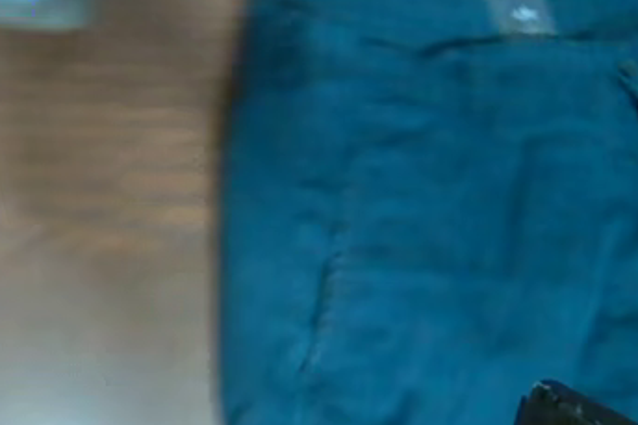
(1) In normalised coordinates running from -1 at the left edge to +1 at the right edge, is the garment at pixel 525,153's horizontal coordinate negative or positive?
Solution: Positive.
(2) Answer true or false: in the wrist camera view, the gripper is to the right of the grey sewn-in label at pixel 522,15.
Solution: False.
